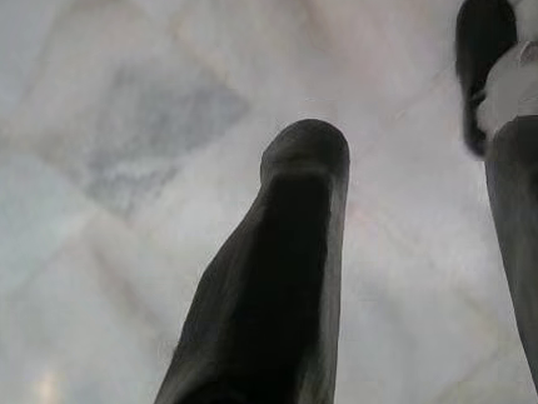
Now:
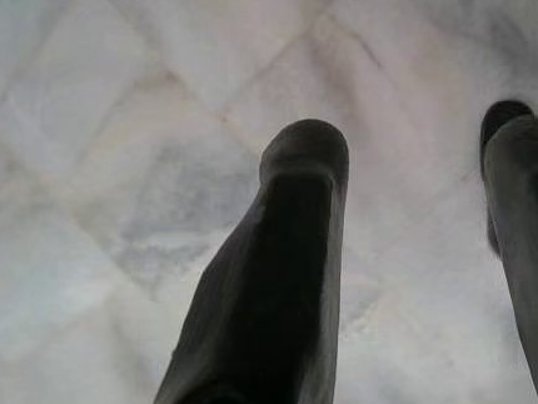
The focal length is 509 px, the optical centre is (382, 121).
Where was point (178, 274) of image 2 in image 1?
[151, 200]
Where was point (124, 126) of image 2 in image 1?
[69, 52]
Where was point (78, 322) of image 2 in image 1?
[59, 253]
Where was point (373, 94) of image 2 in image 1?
out of view
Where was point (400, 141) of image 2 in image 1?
[366, 45]
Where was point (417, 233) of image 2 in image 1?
[390, 139]
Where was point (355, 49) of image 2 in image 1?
out of view
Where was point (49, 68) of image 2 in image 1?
out of view
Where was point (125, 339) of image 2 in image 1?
[109, 266]
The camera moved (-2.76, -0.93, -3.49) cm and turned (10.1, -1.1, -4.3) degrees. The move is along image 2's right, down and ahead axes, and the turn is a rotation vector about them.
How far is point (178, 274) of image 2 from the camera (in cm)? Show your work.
Match in image 1: (151, 200)
Lens distortion: small
Without the rotation = (151, 200) rotated by (-10.1, 1.1, 4.3) degrees = (145, 276)
Disparity in x = 145 − 178 = -33 px
Pixels from centre = 145 − 382 = -237 px
Depth = (focal length × move right − pixels from centre × move ahead) / disparity = (509 × (-2.76) − (-237) × (-3.49)) / (-33) = (-1404.84 − 827.13) / (-33) = -2231.97 / (-33) = 67.6 cm
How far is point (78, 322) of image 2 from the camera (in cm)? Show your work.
Match in image 1: (59, 253)
Lens distortion: small
Without the rotation = (59, 253) rotated by (-10.1, 1.1, 4.3) degrees = (41, 326)
Disparity in x = 41 − 78 = -37 px
Pixels from centre = 41 − 382 = -341 px
Depth = (focal length × move right − pixels from centre × move ahead) / disparity = (509 × (-2.76) − (-341) × (-3.49)) / (-37) = (-1404.84 − 1190.09) / (-37) = -2594.93 / (-37) = 70.1 cm
